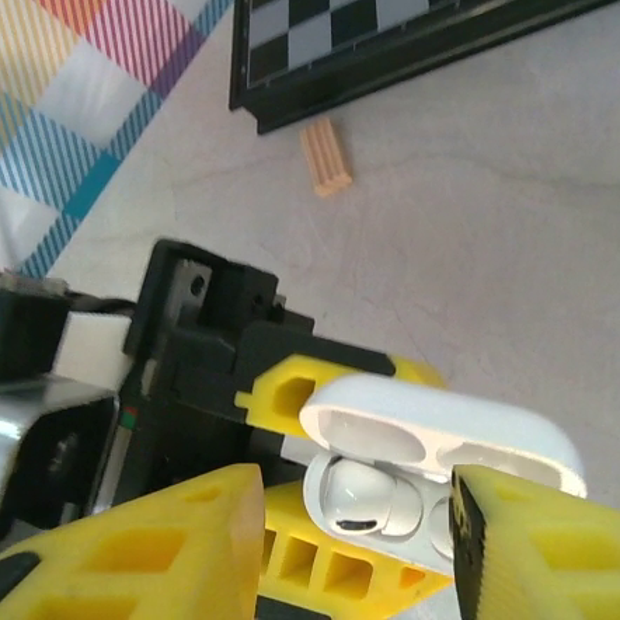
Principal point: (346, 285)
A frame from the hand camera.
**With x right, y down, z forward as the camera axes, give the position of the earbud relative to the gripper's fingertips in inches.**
(0.1, 0.4, 1.1)

